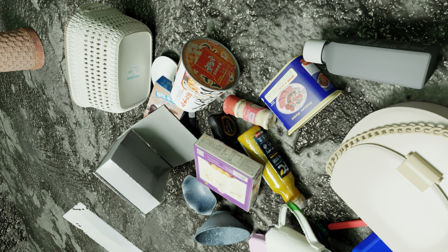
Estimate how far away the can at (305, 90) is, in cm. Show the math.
Opposite edges: (272, 112), (321, 71)
Physical span: about 11.1 cm
Span in the image = sqrt((321 - 272)^2 + (112 - 71)^2) = 64 px
Focal length: about 320 px
Distance = focal length * physical span / span in the image = 320 * 11.1 / 64 = 55.5 cm
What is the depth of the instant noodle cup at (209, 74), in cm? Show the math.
Opposite edges: (198, 37), (198, 110)
Physical span: about 15.1 cm
Span in the image = 110 - 37 = 73 px
Distance = focal length * physical span / span in the image = 320 * 15.1 / 73 = 66.2 cm
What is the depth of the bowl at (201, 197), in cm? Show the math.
Opposite edges: (182, 183), (213, 209)
Physical span: about 10.2 cm
Span in the image = sqrt((213 - 182)^2 + (209 - 183)^2) = 40 px
Distance = focal length * physical span / span in the image = 320 * 10.2 / 40 = 81.6 cm
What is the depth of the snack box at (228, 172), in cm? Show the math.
Opposite edges: (193, 151), (258, 190)
Physical span: about 16.1 cm
Span in the image = sqrt((258 - 193)^2 + (190 - 151)^2) = 76 px
Distance = focal length * physical span / span in the image = 320 * 16.1 / 76 = 67.8 cm
